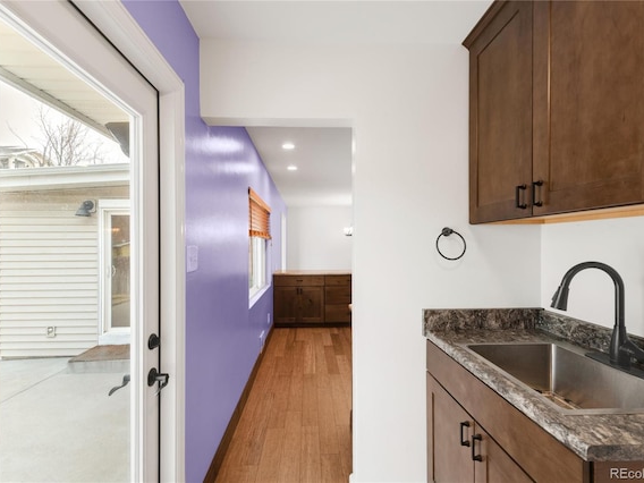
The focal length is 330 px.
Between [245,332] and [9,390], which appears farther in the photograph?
[245,332]

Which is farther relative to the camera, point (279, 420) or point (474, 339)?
point (279, 420)

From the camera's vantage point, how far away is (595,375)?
1.21m

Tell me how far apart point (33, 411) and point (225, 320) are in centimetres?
137

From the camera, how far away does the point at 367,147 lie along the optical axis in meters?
1.67

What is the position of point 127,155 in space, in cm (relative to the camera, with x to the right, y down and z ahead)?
(-69, -30, 116)

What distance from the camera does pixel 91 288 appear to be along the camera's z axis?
96 centimetres

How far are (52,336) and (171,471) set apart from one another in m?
0.86

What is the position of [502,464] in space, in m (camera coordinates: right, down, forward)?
(0.56, 0.69, 1.02)

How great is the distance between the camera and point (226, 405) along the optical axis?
215 cm

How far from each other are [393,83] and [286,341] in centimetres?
384

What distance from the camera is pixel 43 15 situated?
0.75 metres

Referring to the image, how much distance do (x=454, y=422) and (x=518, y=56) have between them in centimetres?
149

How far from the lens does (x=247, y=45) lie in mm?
1637

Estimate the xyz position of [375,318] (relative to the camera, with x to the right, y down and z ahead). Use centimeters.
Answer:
(27, 39, 167)

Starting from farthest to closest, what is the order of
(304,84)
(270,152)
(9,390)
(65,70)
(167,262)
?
(270,152) > (304,84) > (167,262) > (65,70) > (9,390)

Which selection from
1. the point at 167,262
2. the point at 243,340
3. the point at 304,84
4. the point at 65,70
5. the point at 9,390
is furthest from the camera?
the point at 243,340

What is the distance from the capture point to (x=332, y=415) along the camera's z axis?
8.39 ft

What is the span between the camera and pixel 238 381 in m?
2.53

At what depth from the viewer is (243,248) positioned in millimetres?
2874

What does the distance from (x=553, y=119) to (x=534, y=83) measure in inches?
7.3

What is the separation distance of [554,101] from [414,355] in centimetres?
124

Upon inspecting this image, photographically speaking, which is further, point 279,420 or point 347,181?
point 347,181
